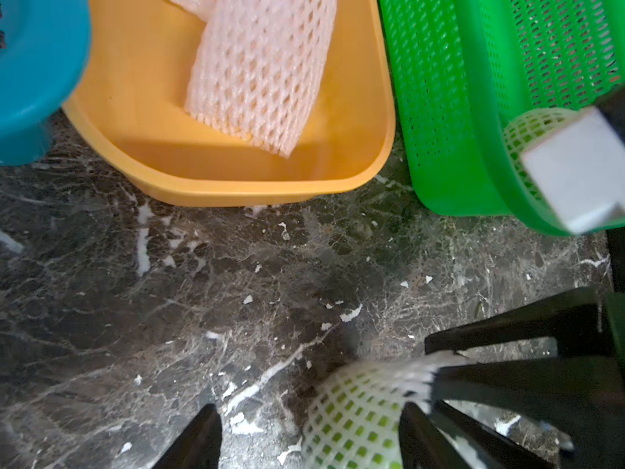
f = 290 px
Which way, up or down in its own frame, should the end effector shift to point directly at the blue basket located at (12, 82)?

Up

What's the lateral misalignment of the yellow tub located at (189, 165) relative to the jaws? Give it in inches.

2.9 in to the left

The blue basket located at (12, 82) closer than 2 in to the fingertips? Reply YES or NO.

NO

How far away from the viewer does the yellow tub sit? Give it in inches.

Approx. 7.1 in

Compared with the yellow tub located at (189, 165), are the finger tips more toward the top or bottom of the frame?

Bottom

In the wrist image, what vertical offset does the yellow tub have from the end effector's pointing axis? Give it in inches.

2.0 in up

